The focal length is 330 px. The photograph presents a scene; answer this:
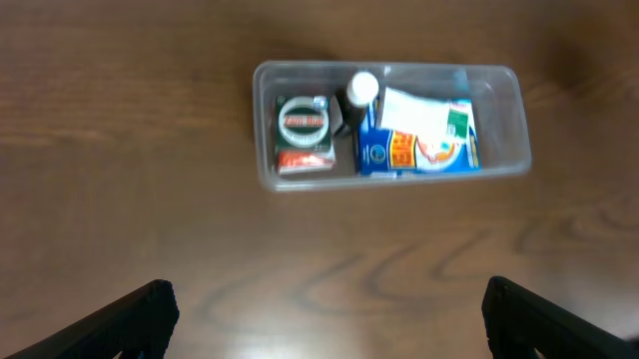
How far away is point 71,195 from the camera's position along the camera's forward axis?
367 millimetres

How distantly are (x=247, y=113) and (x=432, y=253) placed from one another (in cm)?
31.5

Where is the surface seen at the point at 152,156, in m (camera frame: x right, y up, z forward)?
(-0.207, 0.030, 0.391)

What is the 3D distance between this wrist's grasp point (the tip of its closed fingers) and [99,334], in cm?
5.4

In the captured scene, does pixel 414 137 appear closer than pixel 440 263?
Yes

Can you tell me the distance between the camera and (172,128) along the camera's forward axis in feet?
1.31

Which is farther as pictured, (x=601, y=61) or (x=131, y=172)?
(x=601, y=61)

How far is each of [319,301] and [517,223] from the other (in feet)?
1.04

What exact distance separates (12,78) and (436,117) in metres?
0.51

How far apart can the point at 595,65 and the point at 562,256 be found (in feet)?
1.12

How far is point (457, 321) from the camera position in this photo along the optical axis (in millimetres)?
439

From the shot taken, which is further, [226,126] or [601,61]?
[601,61]

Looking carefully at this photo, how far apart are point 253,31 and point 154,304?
0.43 metres

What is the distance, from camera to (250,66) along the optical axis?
432 millimetres

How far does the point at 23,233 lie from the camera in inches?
13.89

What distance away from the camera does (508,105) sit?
39.9 centimetres

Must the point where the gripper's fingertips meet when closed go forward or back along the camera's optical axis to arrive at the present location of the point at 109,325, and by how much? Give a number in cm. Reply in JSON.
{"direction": "back", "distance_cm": 2.8}

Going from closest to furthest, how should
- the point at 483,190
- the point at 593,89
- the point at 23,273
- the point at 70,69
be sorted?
the point at 23,273 → the point at 70,69 → the point at 483,190 → the point at 593,89

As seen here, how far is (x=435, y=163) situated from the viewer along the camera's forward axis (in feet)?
1.37

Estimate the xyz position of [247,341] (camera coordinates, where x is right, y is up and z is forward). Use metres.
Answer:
(-0.090, -0.191, 0.383)

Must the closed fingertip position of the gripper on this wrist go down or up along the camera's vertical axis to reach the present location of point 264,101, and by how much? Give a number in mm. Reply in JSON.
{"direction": "up", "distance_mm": 116}

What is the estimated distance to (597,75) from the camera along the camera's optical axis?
554mm

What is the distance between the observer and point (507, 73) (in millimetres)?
393

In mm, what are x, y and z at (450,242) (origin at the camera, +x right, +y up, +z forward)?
(180, -87, 455)

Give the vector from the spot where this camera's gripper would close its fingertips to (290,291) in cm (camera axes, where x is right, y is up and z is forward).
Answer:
(-3.9, -10.4, 30.6)

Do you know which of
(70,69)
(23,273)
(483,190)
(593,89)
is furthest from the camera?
(593,89)

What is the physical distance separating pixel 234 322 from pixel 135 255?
0.455 ft
